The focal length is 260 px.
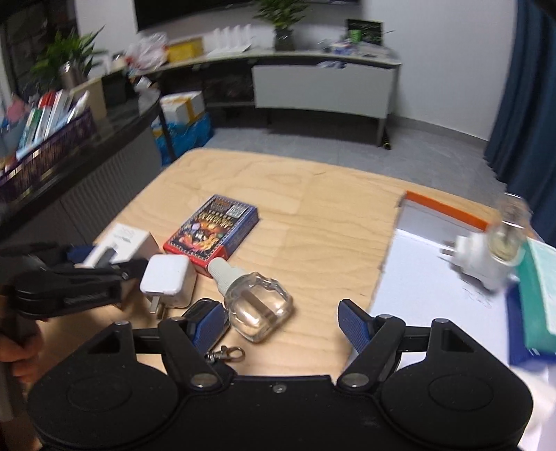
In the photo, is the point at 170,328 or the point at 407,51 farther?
the point at 407,51

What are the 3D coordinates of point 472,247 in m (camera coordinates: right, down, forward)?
(0.177, 0.003, 0.191)

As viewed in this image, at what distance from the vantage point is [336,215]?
283 mm

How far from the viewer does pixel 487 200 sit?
91.4 centimetres

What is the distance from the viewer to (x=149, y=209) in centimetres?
31.0

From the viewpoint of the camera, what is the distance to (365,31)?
3.093ft

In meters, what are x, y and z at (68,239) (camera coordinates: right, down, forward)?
(-0.436, -0.009, 0.404)

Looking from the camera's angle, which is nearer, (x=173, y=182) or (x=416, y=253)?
(x=416, y=253)

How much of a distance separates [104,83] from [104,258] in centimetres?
60.8

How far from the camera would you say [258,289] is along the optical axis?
194 mm

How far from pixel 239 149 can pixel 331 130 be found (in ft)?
1.694

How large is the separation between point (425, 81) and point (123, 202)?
159.1 centimetres

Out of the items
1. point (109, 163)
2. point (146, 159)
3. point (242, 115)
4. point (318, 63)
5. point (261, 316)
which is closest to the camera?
point (261, 316)

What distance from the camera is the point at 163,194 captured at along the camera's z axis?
32.8 centimetres

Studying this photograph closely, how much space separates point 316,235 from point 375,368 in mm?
208

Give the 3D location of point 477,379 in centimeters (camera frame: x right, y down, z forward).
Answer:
(5.1, 3.5, 4.5)

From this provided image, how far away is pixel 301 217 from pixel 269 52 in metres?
1.168

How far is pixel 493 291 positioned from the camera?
19.5 cm

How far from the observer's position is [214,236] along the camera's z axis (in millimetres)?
242

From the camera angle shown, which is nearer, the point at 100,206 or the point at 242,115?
the point at 100,206

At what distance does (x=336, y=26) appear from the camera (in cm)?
102.7

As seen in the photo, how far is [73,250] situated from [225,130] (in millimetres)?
1340

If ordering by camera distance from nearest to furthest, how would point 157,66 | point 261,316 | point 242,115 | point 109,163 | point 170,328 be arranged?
point 170,328 → point 261,316 → point 109,163 → point 157,66 → point 242,115
